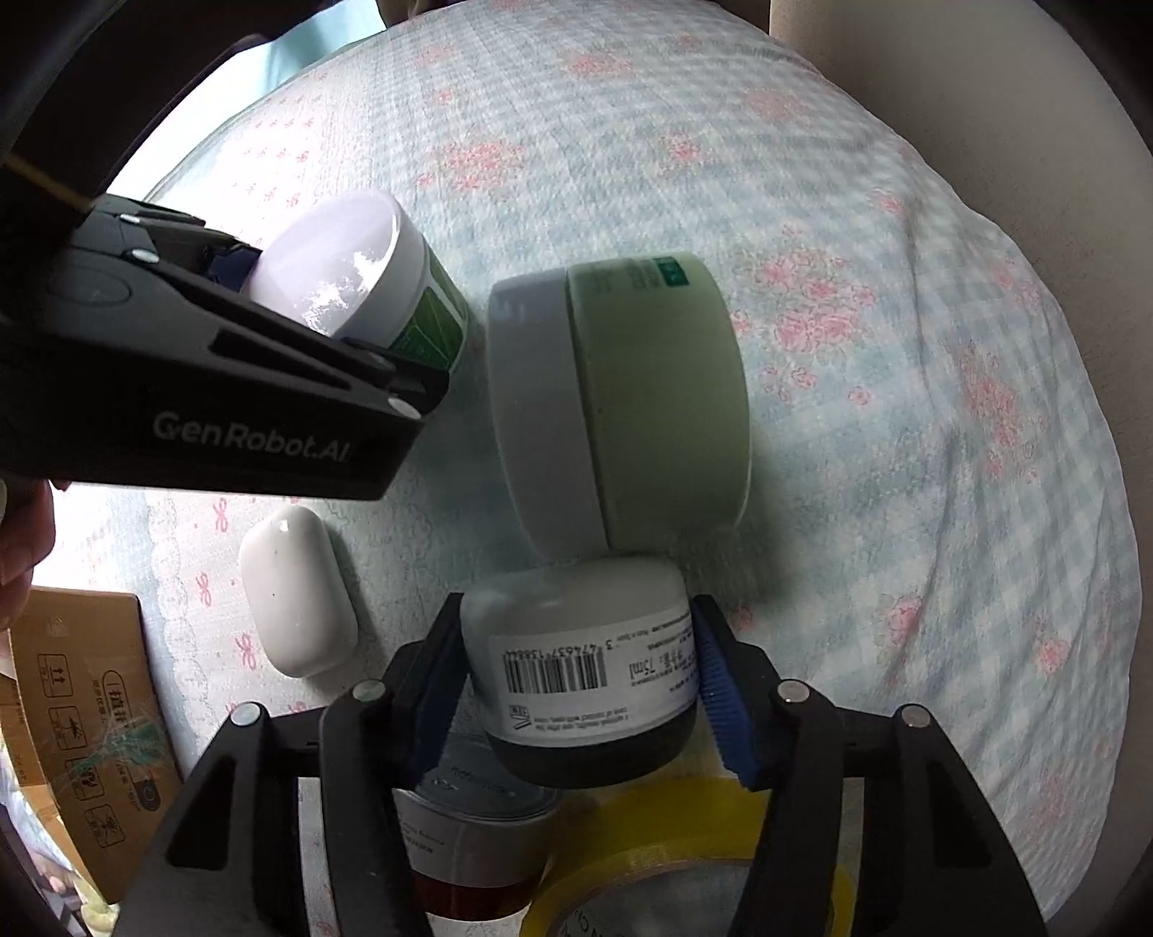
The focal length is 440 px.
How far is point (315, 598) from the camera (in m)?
0.12
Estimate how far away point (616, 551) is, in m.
0.09
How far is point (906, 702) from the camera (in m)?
0.10
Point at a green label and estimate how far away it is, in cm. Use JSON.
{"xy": [434, 336], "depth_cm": 12.2}
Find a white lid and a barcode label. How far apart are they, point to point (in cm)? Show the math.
White lid: pixel (534, 388), depth ≈ 7.0 cm
Barcode label: pixel (574, 672), depth ≈ 8.1 cm
Gap in the image plane ≈ 5.2 cm
Depth gap = 8.1 − 7.0 = 1.1 cm
Straight-line distance = √(gap in the image plane² + depth gap²) = √(5.2² + 1.1²) = 5.3 cm
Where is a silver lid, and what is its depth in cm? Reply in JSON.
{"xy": [470, 785], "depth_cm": 9.1}
